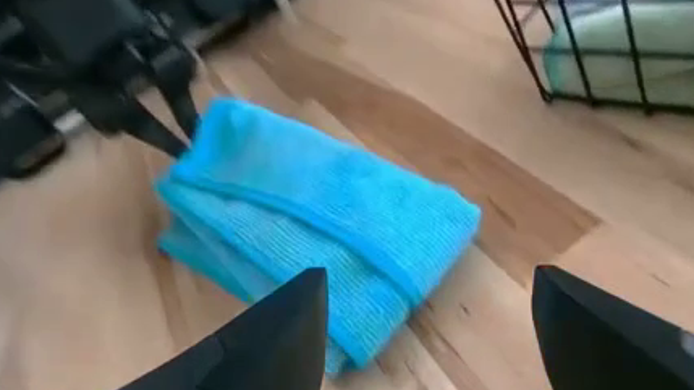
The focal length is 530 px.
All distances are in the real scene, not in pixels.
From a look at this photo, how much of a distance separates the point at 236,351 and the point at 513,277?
160 mm

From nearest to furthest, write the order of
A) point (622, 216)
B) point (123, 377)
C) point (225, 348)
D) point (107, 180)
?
point (225, 348) → point (622, 216) → point (123, 377) → point (107, 180)

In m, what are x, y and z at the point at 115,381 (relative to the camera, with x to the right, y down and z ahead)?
(-0.114, 0.092, 0.266)

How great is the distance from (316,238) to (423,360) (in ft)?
0.211

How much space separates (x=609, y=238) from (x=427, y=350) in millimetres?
84

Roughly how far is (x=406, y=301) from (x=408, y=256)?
0.68 inches

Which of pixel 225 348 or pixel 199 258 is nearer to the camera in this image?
pixel 225 348

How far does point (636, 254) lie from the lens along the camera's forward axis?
189 millimetres

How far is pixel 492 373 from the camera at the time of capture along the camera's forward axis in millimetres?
183

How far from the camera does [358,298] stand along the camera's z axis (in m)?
0.200

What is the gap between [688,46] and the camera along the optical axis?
19.4 cm

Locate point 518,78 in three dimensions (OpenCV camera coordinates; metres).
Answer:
(0.100, -0.068, 0.297)

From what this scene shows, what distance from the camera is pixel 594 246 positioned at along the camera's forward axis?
0.656 feet

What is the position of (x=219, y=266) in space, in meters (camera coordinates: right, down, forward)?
(-0.065, 0.036, 0.272)

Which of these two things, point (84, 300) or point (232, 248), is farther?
point (84, 300)

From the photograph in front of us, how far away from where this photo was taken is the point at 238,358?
0.218 feet

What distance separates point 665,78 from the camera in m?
0.215

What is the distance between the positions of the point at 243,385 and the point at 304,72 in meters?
0.382

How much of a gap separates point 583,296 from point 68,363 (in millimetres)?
290

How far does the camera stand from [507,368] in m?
0.181

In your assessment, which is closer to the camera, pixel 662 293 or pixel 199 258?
pixel 662 293

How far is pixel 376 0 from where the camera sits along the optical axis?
465 mm

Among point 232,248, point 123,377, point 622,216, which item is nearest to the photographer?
point 622,216
